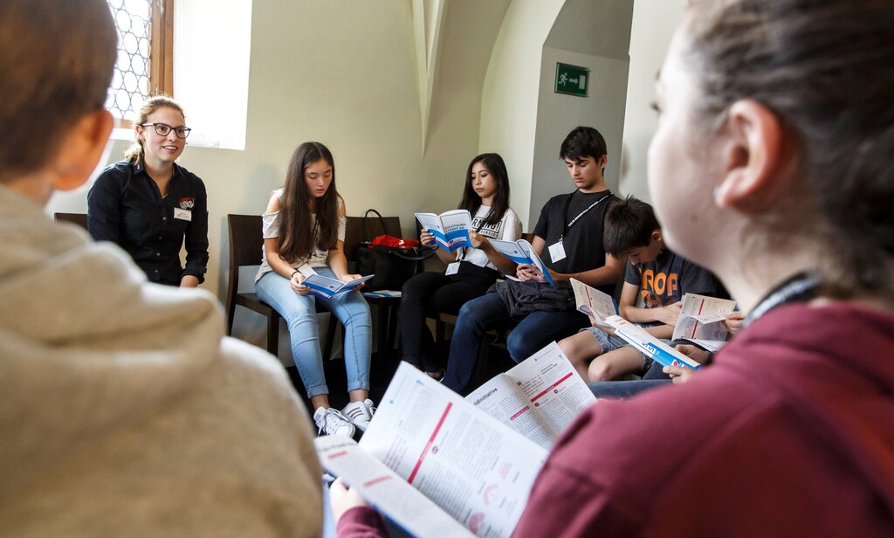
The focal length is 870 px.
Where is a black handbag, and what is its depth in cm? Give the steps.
Location: (388, 258)
Edges: (363, 240), (412, 275)
Size in the image = sqrt((412 - 363)^2 + (275 - 240)^2) = 60 px
True size ≈ 26.8 cm
Distance from the camera = focal length * true size / size in the image = 870 * 26.8 / 60 = 388.6 cm
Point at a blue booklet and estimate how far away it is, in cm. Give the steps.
Location: (649, 344)
Edges: (605, 319), (698, 369)
Size in the image = sqrt((698 - 605)^2 + (369 - 319)^2) = 106 px
True size ≈ 26.1 cm
Distance from the camera = focal length * true size / size in the image = 870 * 26.1 / 106 = 214.2 cm
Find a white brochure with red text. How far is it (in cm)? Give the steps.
Location: (536, 396)
Edges: (466, 398), (588, 388)
Size in the image = sqrt((588 - 466)^2 + (398 - 388)^2) = 122 px
True size ≈ 23.7 cm
Distance from the camera = focal length * true size / size in the image = 870 * 23.7 / 122 = 169.0 cm
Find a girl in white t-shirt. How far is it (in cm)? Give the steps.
Location: (303, 258)
Edges: (295, 150), (343, 434)
Size in the image = sqrt((343 - 295)^2 + (434 - 150)^2) = 288 px
True size ≈ 113.7 cm
Distance from the camera = focal length * true size / size in the image = 870 * 113.7 / 288 = 343.5 cm
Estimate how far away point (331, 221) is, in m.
3.592
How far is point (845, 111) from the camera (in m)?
0.912
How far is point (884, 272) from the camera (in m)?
0.925
